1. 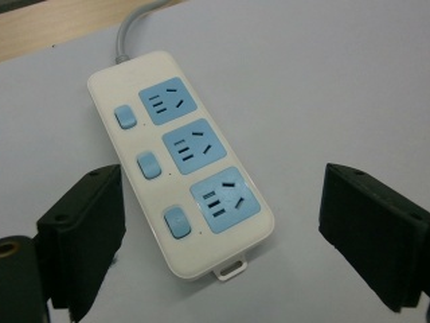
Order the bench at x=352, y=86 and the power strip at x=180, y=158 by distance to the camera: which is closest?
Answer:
The power strip.
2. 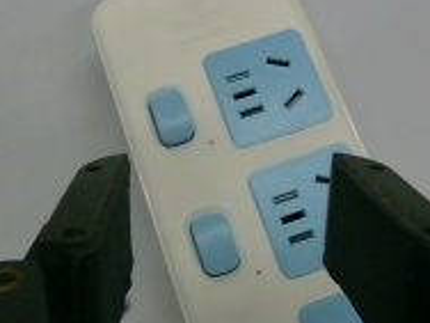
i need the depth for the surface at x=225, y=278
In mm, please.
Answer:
147 millimeters.
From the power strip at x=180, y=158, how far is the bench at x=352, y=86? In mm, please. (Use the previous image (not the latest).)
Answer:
182 millimeters.
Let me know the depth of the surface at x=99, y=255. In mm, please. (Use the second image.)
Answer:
71 millimeters.
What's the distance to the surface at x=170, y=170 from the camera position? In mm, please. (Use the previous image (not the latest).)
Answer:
189 millimeters.
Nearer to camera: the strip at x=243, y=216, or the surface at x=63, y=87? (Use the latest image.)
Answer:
The strip at x=243, y=216.
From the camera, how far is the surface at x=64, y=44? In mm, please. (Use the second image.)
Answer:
197 millimeters.
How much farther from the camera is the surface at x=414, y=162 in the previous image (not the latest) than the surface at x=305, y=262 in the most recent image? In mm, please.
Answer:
95 millimeters.
